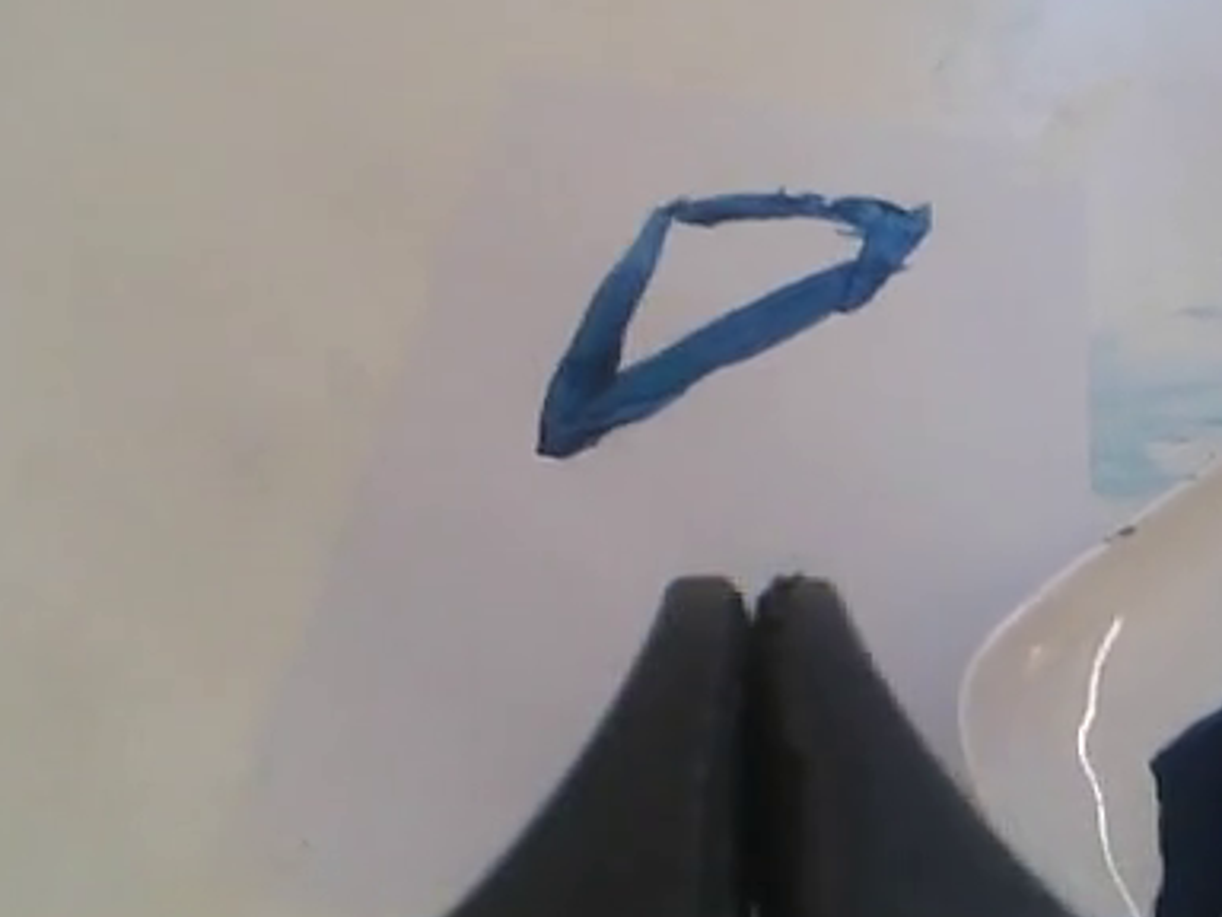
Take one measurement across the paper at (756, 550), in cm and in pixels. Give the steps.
Real size ≈ 17.8 cm
Edge pixels: (394, 419), (983, 633)
Size in pixels = √((983 - 394)² + (633 - 419)²) = 627 px
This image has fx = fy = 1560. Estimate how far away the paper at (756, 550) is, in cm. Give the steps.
Distance from the camera = focal length · real size / size in pixels = 1560 · 17.8 / 627 = 44.3 cm
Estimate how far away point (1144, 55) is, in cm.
57.6
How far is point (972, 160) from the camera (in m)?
0.535
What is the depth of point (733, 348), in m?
0.476
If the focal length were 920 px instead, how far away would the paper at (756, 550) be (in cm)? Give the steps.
Distance from the camera = focal length · real size / size in pixels = 920 · 17.8 / 627 = 26.1 cm
